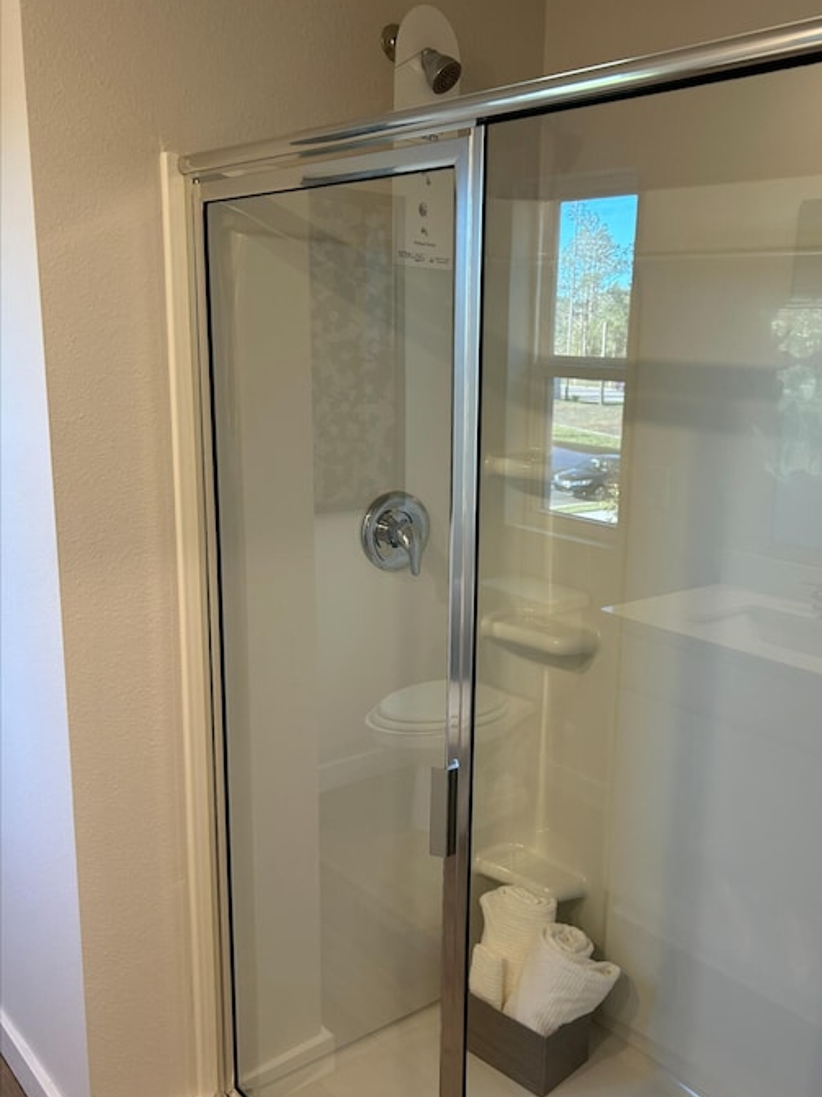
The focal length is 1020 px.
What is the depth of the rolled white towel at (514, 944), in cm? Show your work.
Edge pixels: (549, 895), (486, 1002)
Physical size: about 26.5 cm
Size in pixels = sqrt((549 - 486)^2 + (1002 - 895)^2) = 124 px
Depth = focal length * physical size / size in pixels = 1020 * 26.5 / 124 = 218.0 cm
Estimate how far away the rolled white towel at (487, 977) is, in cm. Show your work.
Edge pixels: (478, 943), (500, 1010)
Physical size: about 14.7 cm
Size in pixels = sqrt((500 - 478)^2 + (1010 - 943)^2) = 71 px
Depth = focal length * physical size / size in pixels = 1020 * 14.7 / 71 = 211.2 cm
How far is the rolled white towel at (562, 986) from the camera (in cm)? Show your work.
Edge pixels: (587, 936), (528, 1030)
Physical size: about 23.2 cm
Size in pixels = sqrt((587 - 528)^2 + (1030 - 936)^2) = 111 px
Depth = focal length * physical size / size in pixels = 1020 * 23.2 / 111 = 213.2 cm
